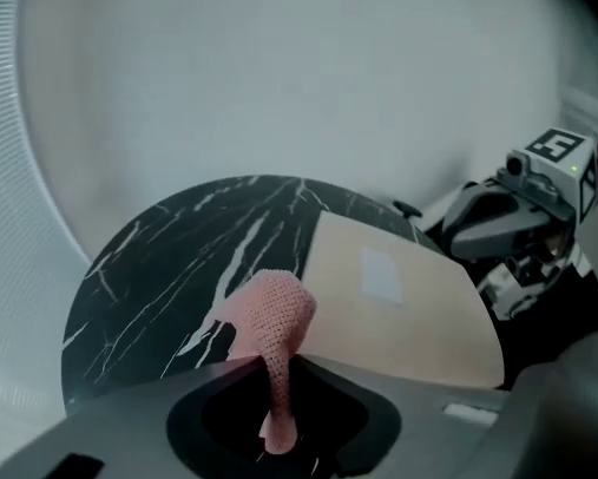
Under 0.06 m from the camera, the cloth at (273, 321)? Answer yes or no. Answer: No.
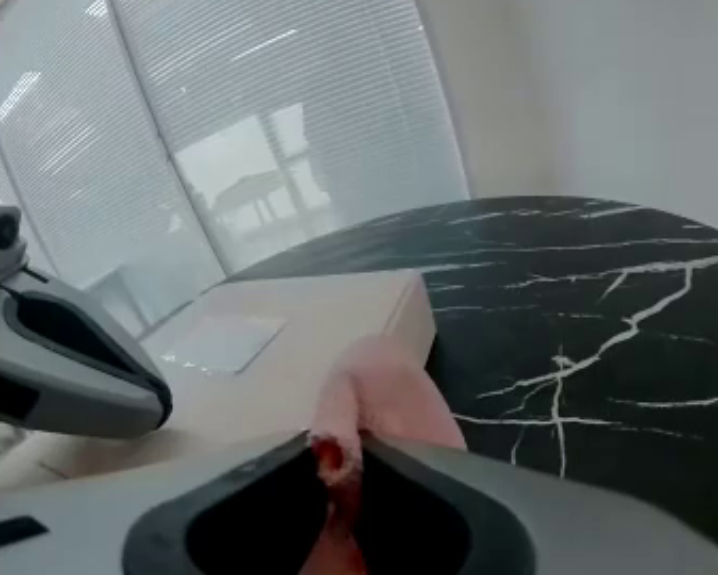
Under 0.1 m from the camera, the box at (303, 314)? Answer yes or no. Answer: No.
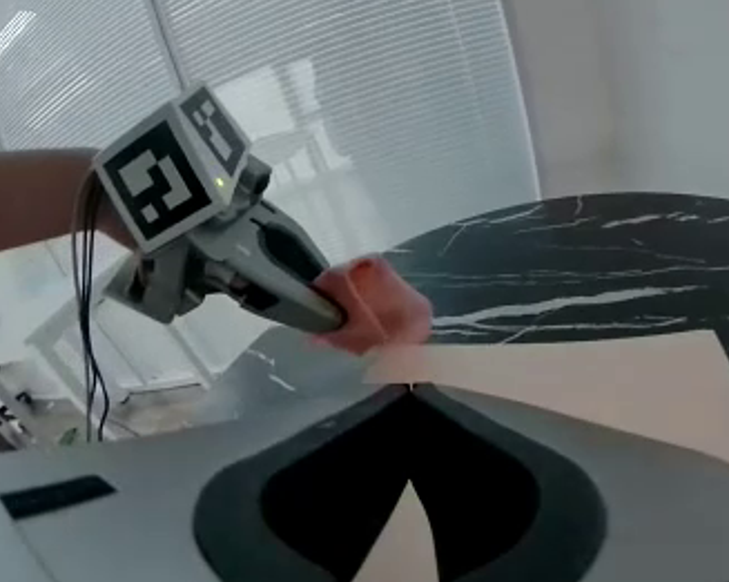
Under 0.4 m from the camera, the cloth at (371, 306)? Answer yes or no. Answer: Yes.
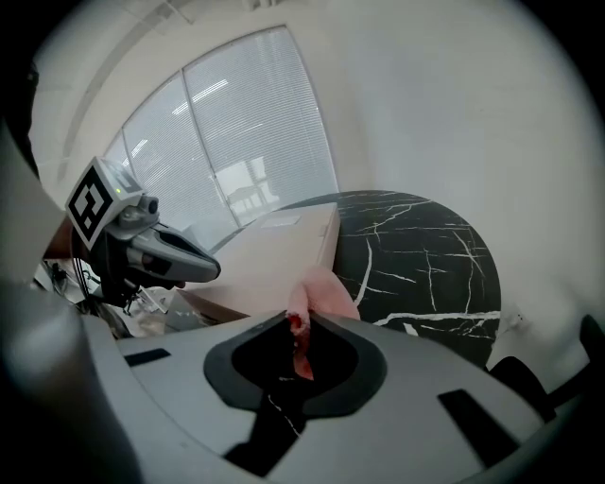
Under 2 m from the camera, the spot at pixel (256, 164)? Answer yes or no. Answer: Yes.
